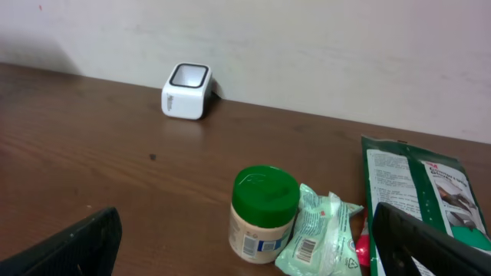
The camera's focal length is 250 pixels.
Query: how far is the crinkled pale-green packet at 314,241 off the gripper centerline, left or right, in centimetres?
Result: Right 7.4 cm
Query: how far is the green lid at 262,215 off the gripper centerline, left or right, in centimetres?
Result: Right 1.7 cm
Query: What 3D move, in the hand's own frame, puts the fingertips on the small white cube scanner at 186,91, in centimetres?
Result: Left 11.9 cm, then down 5.4 cm, then forward 42.3 cm
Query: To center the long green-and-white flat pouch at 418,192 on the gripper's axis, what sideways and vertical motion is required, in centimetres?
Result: Right 20.7 cm, then down 11.1 cm
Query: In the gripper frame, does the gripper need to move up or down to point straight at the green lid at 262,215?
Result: Down
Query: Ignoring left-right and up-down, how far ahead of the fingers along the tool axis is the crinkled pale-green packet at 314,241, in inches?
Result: About 4.6 in
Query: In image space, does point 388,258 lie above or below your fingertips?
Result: Below
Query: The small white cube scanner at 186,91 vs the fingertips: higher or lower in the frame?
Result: Higher
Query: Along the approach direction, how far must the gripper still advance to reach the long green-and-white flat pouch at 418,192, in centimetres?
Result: About 16.8 cm
